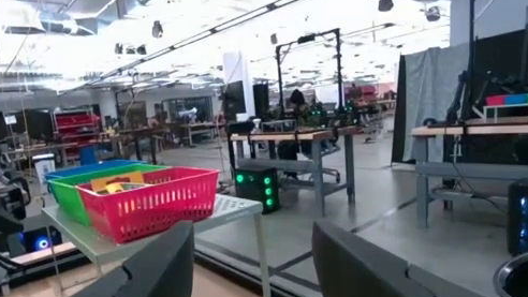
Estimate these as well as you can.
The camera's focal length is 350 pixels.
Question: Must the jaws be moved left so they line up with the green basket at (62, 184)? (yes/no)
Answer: yes

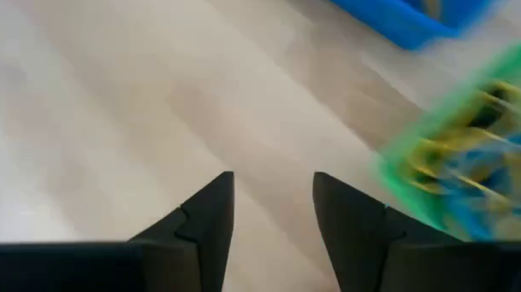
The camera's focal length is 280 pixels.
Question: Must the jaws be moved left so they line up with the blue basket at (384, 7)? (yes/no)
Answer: no

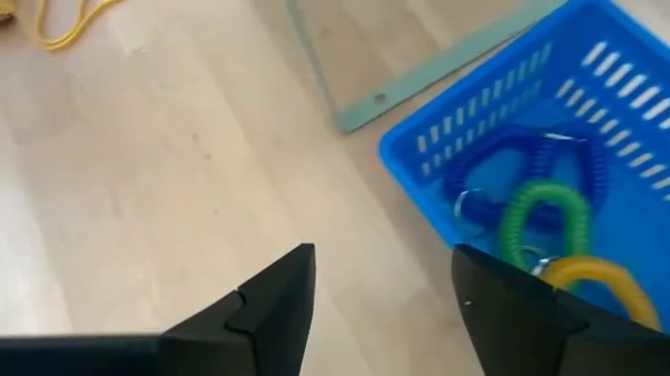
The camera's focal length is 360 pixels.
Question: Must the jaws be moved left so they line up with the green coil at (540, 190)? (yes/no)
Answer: no

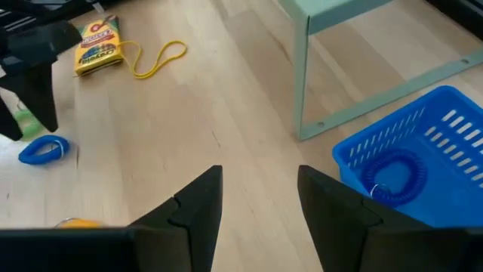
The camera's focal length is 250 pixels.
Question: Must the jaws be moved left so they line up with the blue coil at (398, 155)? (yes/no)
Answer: no

